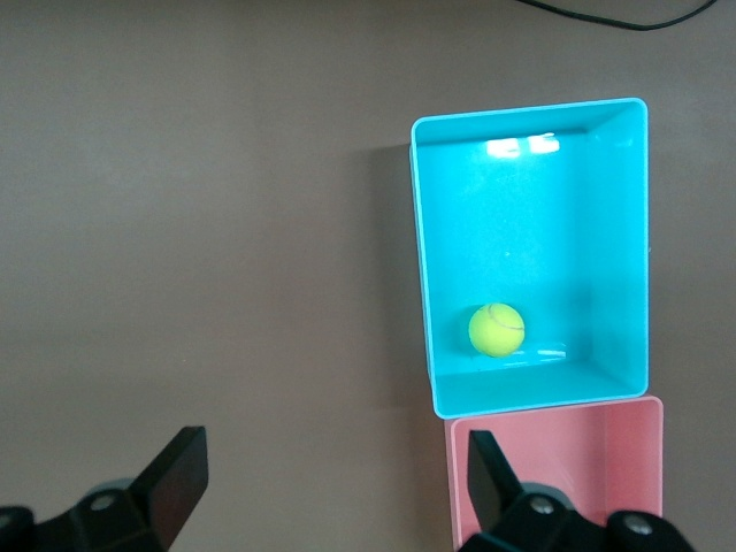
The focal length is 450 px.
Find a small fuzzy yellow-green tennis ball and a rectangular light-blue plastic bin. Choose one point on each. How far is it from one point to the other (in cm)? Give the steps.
Small fuzzy yellow-green tennis ball: pixel (496, 328), depth ≈ 53.3 cm
Rectangular light-blue plastic bin: pixel (627, 242), depth ≈ 49.5 cm
Difference across the image ≈ 17.0 cm
Depth difference = 53.3 - 49.5 = 3.8 cm
Straight-line distance = √(difference across the image² + depth difference²) = √(17.0² + 3.8²) = 17.4 cm
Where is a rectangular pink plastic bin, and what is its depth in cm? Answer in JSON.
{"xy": [644, 459], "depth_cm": 53.1}
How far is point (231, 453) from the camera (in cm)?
59.1
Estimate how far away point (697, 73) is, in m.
0.540
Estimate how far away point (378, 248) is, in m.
0.559
